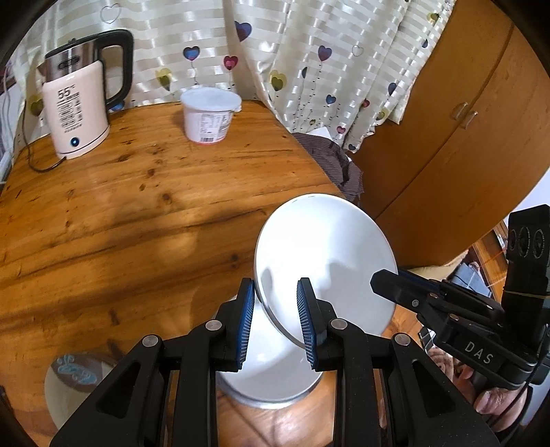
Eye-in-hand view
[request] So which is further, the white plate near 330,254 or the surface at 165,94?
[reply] The surface at 165,94
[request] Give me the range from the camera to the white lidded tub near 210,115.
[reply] ~31.7cm
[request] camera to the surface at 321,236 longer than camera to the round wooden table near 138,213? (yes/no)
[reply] No
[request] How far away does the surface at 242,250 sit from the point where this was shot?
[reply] ~28.0cm
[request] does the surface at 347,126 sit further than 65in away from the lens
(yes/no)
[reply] No
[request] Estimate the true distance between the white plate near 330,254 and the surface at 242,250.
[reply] ~14.1cm
